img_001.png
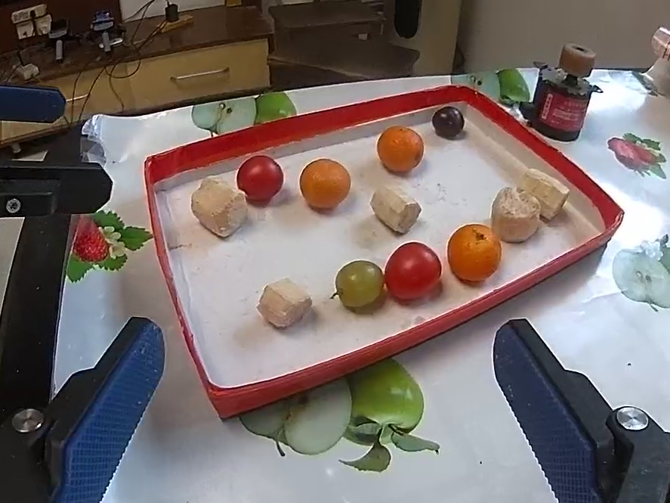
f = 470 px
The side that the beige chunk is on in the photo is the left.
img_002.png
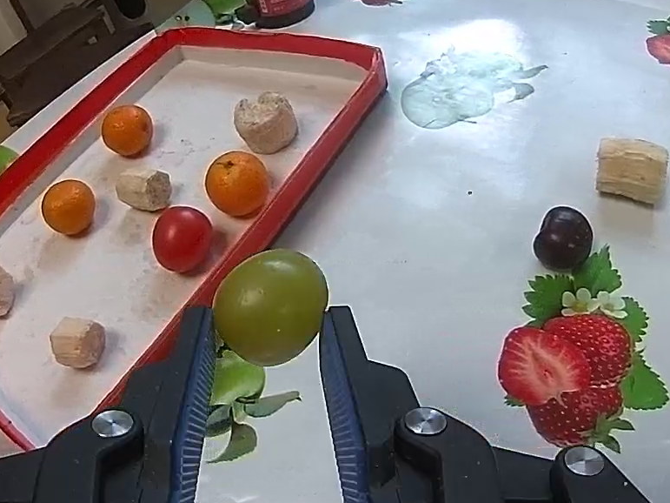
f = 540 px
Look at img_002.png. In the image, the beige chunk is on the right.
